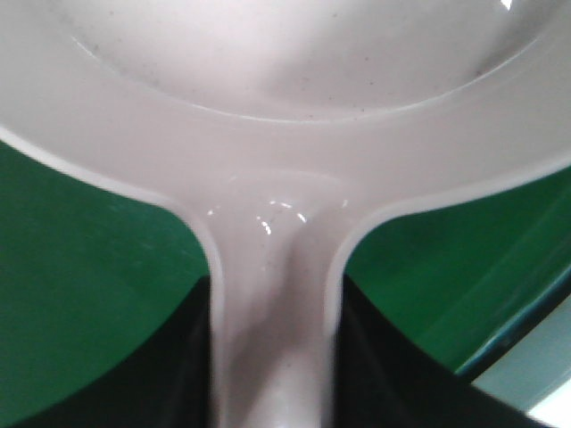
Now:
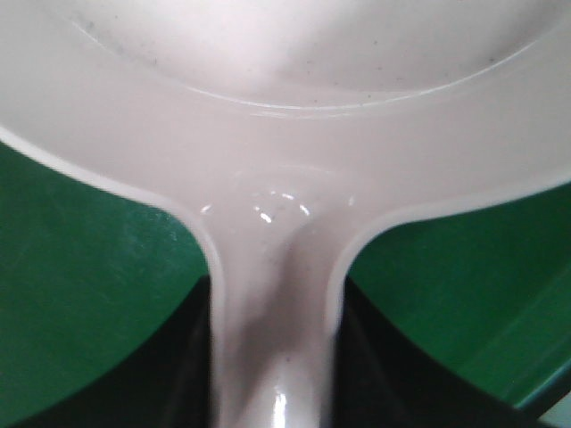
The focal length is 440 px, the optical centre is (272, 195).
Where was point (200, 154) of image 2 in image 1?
[209, 36]
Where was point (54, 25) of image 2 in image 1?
out of view
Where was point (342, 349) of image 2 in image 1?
on the gripper
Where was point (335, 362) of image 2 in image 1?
on the gripper
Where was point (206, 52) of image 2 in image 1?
out of view
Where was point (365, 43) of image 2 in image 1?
out of view
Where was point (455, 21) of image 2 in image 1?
out of view
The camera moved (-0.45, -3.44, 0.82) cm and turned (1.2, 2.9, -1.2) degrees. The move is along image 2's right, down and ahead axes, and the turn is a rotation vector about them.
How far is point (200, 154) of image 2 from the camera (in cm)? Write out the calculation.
In image 1: (209, 36)
Lens distortion: small
With the camera's turn undone = (209, 36) rotated by (-1.2, -2.9, 1.2) degrees = (190, 44)
Parallax in y = 44 − 154 = -110 px
Pixels from centre = 44 − 195 = -151 px
Depth = (focal length × move down − pixels from centre × move ahead) / parallax = (440 × (-3.44) − (-151) × 0.82) / (-110) = (-1513.6 − (-123.82)) / (-110) = -1389.78 / (-110) = 12.6 cm
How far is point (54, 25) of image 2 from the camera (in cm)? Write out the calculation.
In image 1: out of view, so can't triangulate
Depth ≈ 12.2 cm
